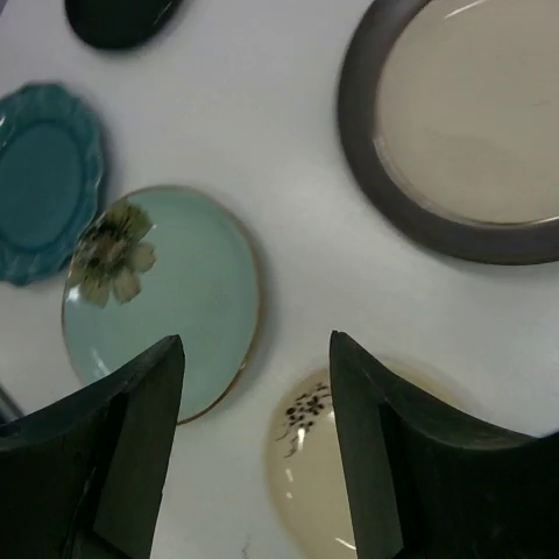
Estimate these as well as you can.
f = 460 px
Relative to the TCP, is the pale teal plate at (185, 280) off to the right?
no
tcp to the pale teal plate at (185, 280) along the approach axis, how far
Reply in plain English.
Counting only the direction the gripper points, the pale teal plate at (185, 280) is ahead of the jaw tips by 7 in.
